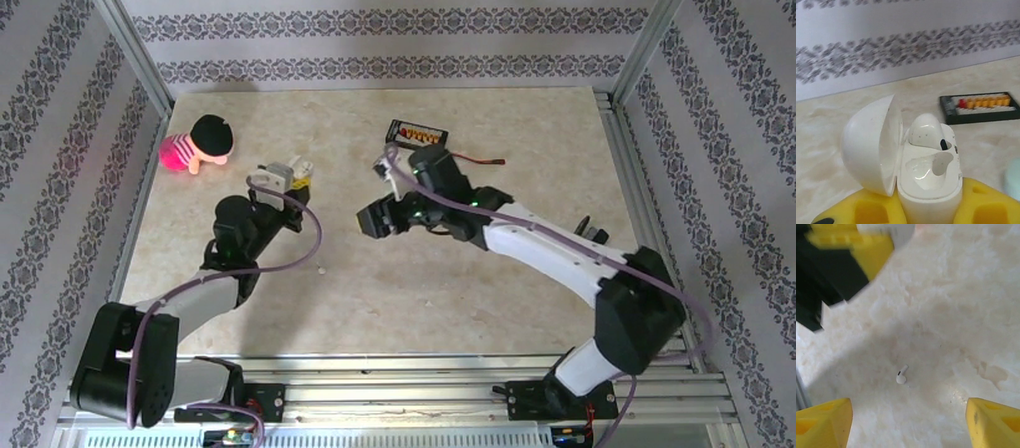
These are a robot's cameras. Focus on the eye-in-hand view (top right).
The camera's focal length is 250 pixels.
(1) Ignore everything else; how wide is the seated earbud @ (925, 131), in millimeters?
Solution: 12
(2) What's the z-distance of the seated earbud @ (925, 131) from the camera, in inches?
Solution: 3.5
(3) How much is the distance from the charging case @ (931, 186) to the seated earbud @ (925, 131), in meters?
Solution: 0.021
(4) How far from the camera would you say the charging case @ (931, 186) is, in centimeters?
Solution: 7.4
